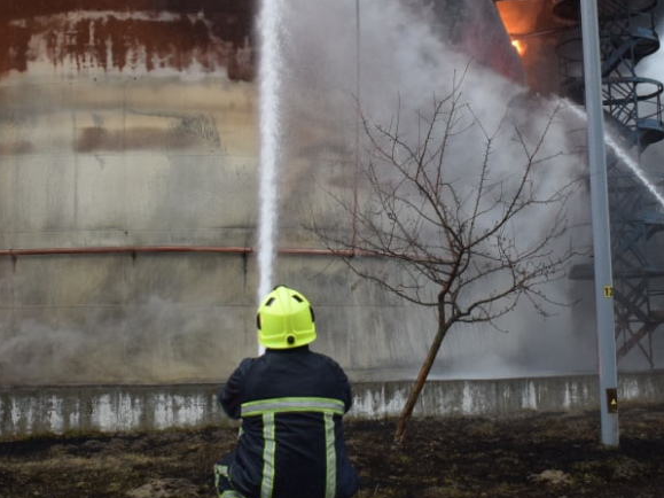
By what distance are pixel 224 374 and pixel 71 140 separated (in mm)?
4585

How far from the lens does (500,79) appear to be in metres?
19.7

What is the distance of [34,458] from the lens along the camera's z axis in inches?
398

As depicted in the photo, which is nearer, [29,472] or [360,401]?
[29,472]

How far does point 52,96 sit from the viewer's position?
51.8ft

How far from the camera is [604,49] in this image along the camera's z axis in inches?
1013

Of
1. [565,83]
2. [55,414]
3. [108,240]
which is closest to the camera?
[55,414]

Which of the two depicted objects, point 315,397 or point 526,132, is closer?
point 315,397

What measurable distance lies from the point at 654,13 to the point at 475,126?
14002 mm

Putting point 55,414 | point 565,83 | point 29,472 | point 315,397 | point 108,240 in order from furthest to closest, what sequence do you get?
point 565,83 → point 108,240 → point 55,414 → point 29,472 → point 315,397

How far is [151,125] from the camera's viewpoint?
15640 millimetres

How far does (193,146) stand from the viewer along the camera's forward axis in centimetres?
1571

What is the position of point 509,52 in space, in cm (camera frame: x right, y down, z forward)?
(399, -441, 2110)

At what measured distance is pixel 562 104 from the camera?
2417 centimetres

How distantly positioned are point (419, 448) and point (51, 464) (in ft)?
12.4

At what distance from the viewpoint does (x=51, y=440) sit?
11.8 m

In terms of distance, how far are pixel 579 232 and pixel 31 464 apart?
1875cm

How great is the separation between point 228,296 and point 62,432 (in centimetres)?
422

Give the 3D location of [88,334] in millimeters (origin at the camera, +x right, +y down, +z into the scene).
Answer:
(-3882, 1364, 15221)

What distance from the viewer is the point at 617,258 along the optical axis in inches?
979

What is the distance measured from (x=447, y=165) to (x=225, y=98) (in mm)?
4589

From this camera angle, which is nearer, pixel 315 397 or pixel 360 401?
pixel 315 397

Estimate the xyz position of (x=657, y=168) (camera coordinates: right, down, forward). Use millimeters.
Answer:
(14125, -3506, 40662)
